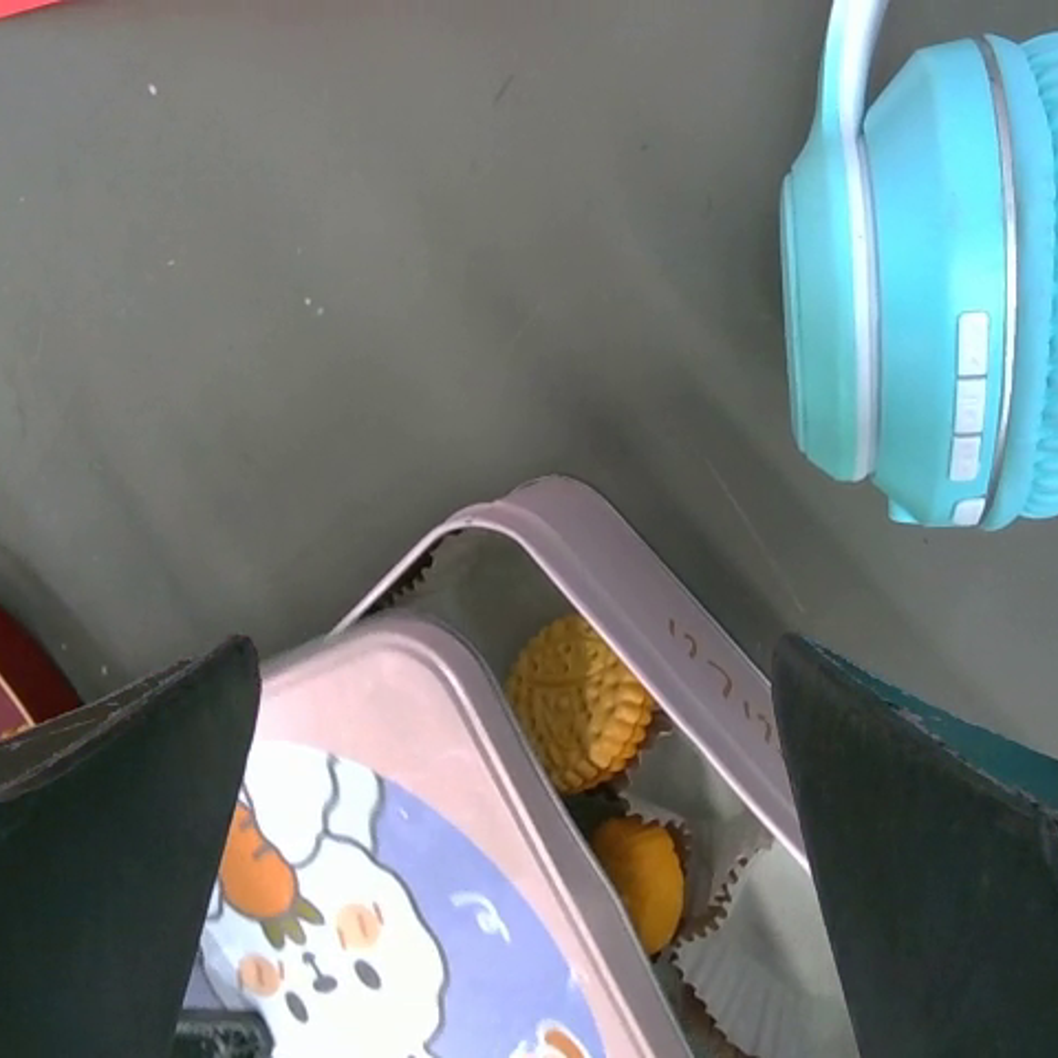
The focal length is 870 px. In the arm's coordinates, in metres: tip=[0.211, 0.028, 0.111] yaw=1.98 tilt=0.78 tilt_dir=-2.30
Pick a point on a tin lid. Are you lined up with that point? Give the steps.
Tin lid: at (415, 904)
Where the gripper would land if lowered straight down: (606, 585)
Error right in the image: about -0.046 m
Error up in the image: about -0.085 m
Image right, in the arm's axes = (cos(yaw), sin(yaw)) = (cos(1.98), sin(1.98)) = (-0.398, 0.917)
Image up, in the arm's axes = (-sin(yaw), cos(yaw)) = (-0.917, -0.398)
Move = error right * image right + error up * image up = -0.046 * (-0.398, 0.917) + (-0.085) * (-0.917, -0.398) = (0.096, -0.008) m
Target = tip + move = (0.211, 0.028) + (0.096, -0.008) = (0.307, 0.020) m
Length of the move = sqrt(0.096^2 + (-0.008)^2) = 0.096 m
Lined up (within 0.02 m)? 0.096 >= 0.02, so no
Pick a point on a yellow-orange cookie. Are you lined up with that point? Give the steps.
Yellow-orange cookie: at (583, 706)
Where the gripper would land if lowered straight down: (606, 585)
Error right in the image: about -0.010 m
Error up in the image: about -0.036 m
Image right, in the arm's axes = (cos(yaw), sin(yaw)) = (cos(1.98), sin(1.98)) = (-0.398, 0.917)
Image up, in the arm's axes = (-sin(yaw), cos(yaw)) = (-0.917, -0.398)
Move = error right * image right + error up * image up = -0.010 * (-0.398, 0.917) + (-0.036) * (-0.917, -0.398) = (0.037, 0.005) m
Target = tip + move = (0.211, 0.028) + (0.037, 0.005) = (0.248, 0.033) m
Length of the move = sqrt(0.037^2 + 0.005^2) = 0.037 m
Lined up (within 0.02 m)? 0.037 >= 0.02, so no
